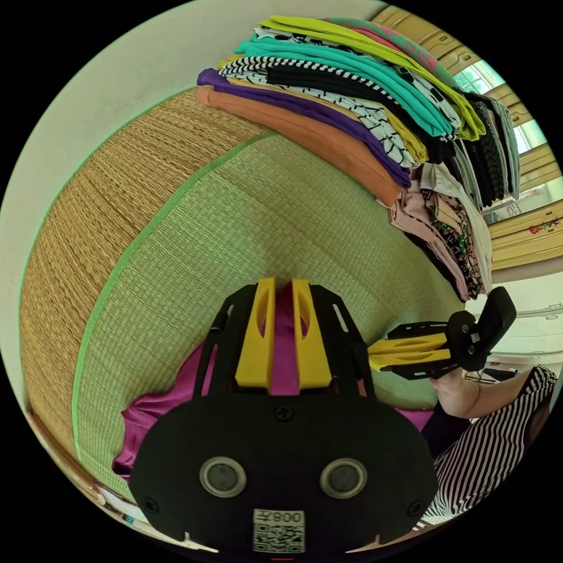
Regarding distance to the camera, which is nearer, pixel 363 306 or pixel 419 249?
pixel 363 306

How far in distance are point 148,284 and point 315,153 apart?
0.359 m

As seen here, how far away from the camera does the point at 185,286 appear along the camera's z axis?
0.645 ft

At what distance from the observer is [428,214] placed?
0.290 meters

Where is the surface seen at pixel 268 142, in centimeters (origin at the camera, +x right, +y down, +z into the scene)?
(-2.6, -26.0, 25.3)

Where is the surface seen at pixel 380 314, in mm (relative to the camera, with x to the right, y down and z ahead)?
(178, 59, 267)

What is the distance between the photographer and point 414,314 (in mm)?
295

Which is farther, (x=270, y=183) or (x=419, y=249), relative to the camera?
(x=419, y=249)

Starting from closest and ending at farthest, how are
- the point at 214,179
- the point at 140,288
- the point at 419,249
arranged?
the point at 140,288
the point at 214,179
the point at 419,249

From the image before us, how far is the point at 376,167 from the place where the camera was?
8.82 inches

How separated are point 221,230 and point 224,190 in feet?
0.214

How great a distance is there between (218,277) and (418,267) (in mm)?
419

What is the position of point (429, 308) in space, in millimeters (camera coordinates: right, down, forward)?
(365, 65, 314)

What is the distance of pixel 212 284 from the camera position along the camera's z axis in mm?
205

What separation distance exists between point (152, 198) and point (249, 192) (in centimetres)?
15.4

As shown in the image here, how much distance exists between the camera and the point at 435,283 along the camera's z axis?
0.333 meters

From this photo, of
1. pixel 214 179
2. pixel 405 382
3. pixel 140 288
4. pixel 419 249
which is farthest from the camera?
pixel 419 249

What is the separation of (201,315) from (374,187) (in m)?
0.356

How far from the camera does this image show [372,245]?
0.281 metres

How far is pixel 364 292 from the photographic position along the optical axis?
0.863 feet

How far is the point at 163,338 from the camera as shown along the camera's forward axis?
18.1cm

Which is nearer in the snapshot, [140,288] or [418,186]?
[140,288]

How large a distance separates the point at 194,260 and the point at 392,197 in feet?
1.137
